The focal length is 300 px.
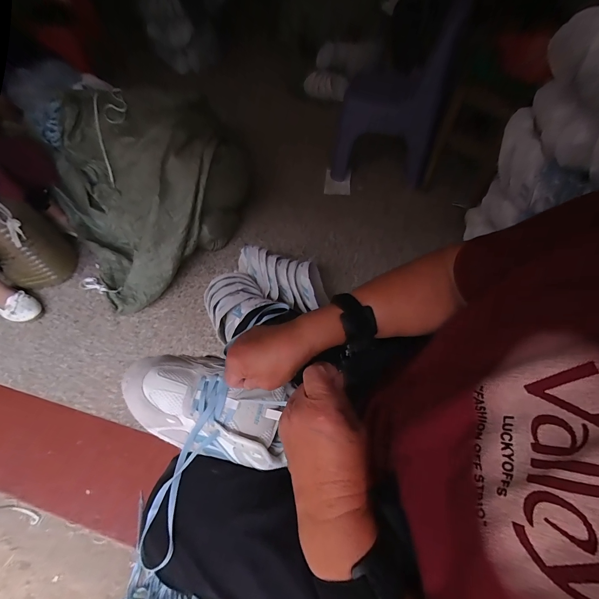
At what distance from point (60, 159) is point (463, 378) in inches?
52.65

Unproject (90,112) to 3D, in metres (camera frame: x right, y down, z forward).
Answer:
(-0.722, -0.647, 1.047)

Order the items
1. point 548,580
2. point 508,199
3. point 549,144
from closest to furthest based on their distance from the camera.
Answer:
1. point 548,580
2. point 549,144
3. point 508,199

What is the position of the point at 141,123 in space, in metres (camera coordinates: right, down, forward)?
(-0.542, -0.606, 1.043)

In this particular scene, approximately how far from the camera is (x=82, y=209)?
108.6cm

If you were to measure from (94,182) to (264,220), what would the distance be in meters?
0.59

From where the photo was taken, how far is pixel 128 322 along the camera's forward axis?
98.2 centimetres

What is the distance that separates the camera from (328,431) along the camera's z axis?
0.776 feet

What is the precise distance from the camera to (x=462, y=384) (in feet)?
0.78

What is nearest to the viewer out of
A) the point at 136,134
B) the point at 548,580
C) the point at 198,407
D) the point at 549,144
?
the point at 548,580

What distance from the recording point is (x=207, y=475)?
1.178ft

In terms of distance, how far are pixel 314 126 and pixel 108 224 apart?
986mm

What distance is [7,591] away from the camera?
2.113 ft

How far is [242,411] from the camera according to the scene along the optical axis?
14.51 inches

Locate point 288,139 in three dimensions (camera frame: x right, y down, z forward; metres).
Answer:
(-0.057, -0.821, 1.558)

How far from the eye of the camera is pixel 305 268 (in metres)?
0.90

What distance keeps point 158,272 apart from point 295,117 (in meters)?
0.98

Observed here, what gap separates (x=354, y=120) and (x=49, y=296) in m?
1.34

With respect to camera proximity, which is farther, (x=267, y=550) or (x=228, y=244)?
(x=228, y=244)

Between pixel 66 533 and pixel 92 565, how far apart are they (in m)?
0.10

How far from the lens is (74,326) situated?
3.221 feet

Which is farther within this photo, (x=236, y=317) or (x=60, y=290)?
(x=60, y=290)

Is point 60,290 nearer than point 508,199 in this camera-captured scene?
No
